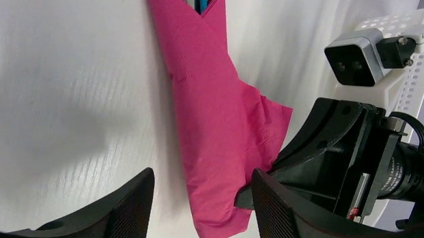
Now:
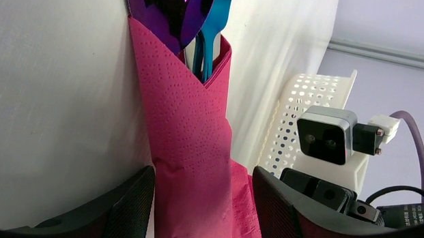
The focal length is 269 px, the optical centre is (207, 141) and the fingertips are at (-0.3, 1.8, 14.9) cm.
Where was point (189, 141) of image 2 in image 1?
[189, 58]
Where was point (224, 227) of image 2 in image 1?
[230, 129]
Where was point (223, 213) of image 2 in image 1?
[227, 118]
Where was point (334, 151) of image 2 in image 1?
[363, 73]
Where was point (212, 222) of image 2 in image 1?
[217, 122]
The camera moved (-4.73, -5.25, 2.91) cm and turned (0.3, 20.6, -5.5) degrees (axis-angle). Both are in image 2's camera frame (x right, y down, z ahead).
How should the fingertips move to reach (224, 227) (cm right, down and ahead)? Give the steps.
In image 1: (230, 129)
Lens distortion: small
Corrected for the turn = (230, 129) rotated by (-0.3, -20.6, 5.5) degrees = (133, 128)
Shift in y = 128 − 227 = -99 px
Pixels from centre = 128 − 141 = -13 px
Depth = (focal length × move down − pixels from centre × move ahead) / shift = (269 × (-5.25) − (-13) × 2.91) / (-99) = (-1412.25 − (-37.83)) / (-99) = -1374.42 / (-99) = 13.9 cm
Right of the camera = (x − centre x) × depth / focal length = (224 − 207) × 13.9 / 269 = 0.9 cm
Down from the camera = (y − centre y) × depth / focal length = (227 − 141) × 13.9 / 269 = 4.4 cm
From the fingertips = (right, down, depth) − fingertips = (0.9, 4.4, 13.9) − (-0.3, 1.8, 14.9) = (1.2, 2.6, -1.0) cm
Is that point where the fingertips would close? maybe
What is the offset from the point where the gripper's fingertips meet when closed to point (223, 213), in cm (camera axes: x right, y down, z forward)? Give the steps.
In image 1: (227, 118)
Lens distortion: small
Corrected for the turn = (227, 118) rotated by (-0.3, -20.6, 5.5) degrees = (130, 116)
Shift in y = 116 − 213 = -97 px
Pixels from centre = 116 − 141 = -25 px
Depth = (focal length × move down − pixels from centre × move ahead) / shift = (269 × (-5.25) − (-25) × 2.91) / (-97) = (-1412.25 − (-72.75)) / (-97) = -1339.5 / (-97) = 13.8 cm
Right of the camera = (x − centre x) × depth / focal length = (223 − 207) × 13.8 / 269 = 0.8 cm
Down from the camera = (y − centre y) × depth / focal length = (213 − 141) × 13.8 / 269 = 3.7 cm
From the fingertips = (right, down, depth) − fingertips = (0.8, 3.7, 13.8) − (-0.3, 1.8, 14.9) = (1.1, 1.9, -1.1) cm
Is that point where the fingertips would close? yes
